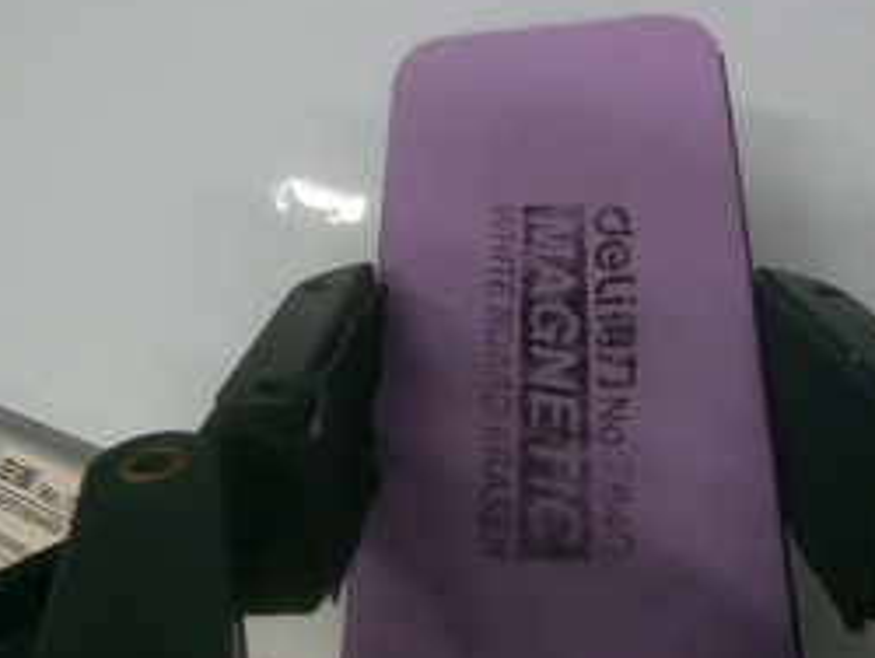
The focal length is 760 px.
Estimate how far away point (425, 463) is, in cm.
8.6
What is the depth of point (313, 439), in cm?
7.1
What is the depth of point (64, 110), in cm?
18.8
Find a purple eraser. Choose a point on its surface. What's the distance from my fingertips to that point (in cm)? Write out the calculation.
Where the fingertips would meet: at (544, 345), depth ≈ 11.2 cm
Purple eraser: at (572, 579), depth ≈ 7.8 cm
Forward = object depth - fingertip depth = 7.8 - 11.2 = -3.4 cm
Right of the fingertips ≈ 0.0 cm
Down from the fingertips ≈ 2.2 cm
Total distance = √(forward² + right² + down²) = √((-3.4)² + 0.0² + 2.2²) = 4.0 cm
